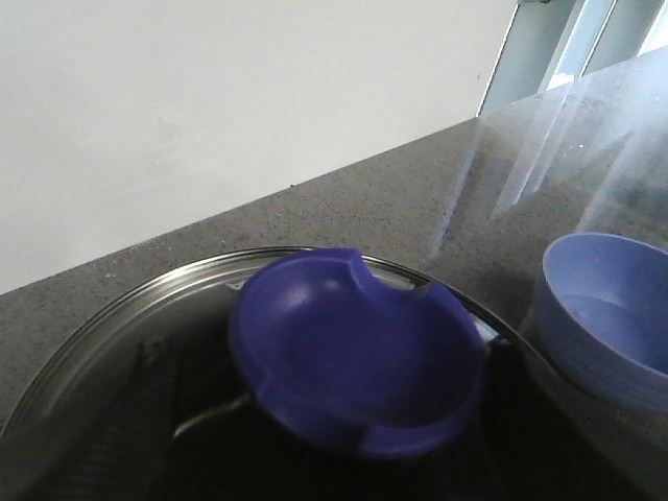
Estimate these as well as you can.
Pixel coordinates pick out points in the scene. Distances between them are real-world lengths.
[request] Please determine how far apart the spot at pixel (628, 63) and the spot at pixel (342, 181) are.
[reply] Approx. 34 inches.
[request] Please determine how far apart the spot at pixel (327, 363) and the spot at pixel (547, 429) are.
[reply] Approx. 2 inches.
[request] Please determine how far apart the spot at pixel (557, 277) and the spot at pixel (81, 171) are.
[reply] Approx. 14 inches.
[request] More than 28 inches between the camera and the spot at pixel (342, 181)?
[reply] No.
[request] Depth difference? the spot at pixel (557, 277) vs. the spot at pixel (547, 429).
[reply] Approx. 12 inches.
